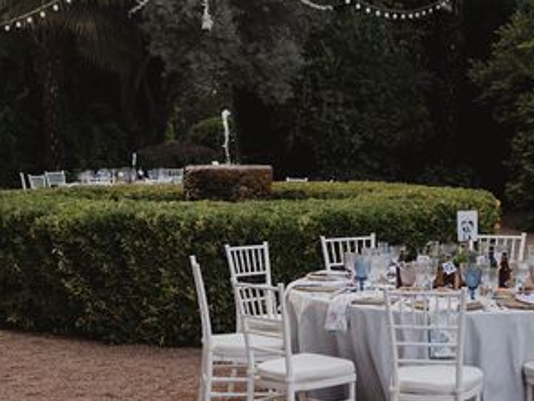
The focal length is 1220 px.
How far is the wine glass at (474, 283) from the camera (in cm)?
612.5
